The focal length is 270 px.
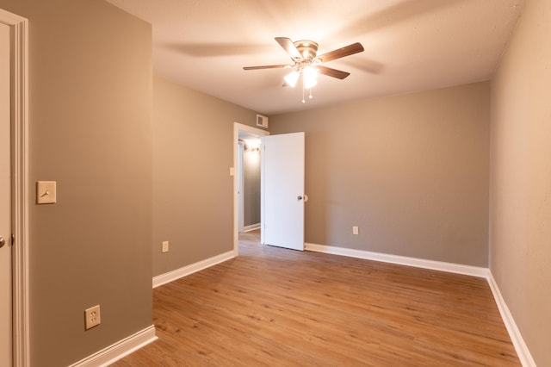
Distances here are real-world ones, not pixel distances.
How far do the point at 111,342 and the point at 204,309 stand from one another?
0.83 metres

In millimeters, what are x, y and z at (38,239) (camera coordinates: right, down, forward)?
(-1275, 299, 1468)

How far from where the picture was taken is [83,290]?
1662mm

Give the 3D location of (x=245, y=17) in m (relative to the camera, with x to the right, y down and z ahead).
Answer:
(-0.21, -1.19, 1.96)

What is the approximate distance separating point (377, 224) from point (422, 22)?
8.66 ft

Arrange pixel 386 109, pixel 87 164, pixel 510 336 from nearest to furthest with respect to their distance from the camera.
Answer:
pixel 87 164 → pixel 510 336 → pixel 386 109

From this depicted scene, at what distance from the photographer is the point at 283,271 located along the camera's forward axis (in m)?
3.51

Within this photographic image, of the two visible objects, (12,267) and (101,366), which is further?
(101,366)

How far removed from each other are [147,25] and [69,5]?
520 millimetres

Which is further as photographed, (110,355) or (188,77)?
(188,77)

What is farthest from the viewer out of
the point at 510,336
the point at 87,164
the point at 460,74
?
the point at 460,74

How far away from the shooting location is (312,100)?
403 centimetres

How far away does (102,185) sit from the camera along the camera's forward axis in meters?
1.75

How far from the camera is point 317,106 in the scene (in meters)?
4.36

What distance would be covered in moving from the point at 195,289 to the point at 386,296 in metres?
2.00

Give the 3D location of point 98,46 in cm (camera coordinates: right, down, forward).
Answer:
(-111, -86, 171)

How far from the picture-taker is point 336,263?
3838mm

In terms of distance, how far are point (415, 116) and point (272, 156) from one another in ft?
7.40

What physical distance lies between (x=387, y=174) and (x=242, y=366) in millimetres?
3068

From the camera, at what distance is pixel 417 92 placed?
362cm

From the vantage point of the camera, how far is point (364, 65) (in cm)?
277

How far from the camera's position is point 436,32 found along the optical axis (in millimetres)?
2150

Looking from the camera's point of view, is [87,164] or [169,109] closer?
[87,164]
